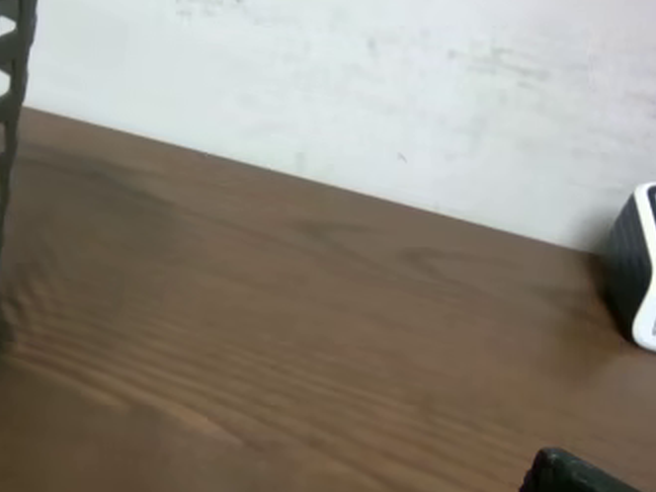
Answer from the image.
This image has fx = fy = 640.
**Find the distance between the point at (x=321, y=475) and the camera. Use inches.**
12.5 inches

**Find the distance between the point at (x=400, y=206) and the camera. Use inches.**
24.5 inches

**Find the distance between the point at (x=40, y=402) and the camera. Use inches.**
11.9 inches

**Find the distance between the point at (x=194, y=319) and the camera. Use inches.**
15.5 inches

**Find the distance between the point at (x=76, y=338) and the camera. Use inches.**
13.7 inches

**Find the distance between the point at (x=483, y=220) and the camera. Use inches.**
25.0 inches

